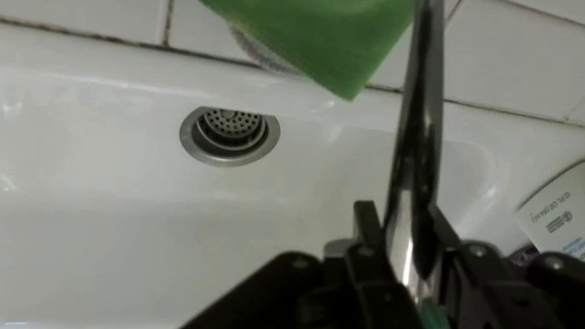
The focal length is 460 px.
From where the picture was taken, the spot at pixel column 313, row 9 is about 17.3 centimetres away.
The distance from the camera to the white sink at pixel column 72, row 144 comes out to 48.9 centimetres.
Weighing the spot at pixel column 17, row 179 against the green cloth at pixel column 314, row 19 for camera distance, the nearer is the green cloth at pixel column 314, row 19.
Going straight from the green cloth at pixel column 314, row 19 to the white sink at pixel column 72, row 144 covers 39.4 centimetres.
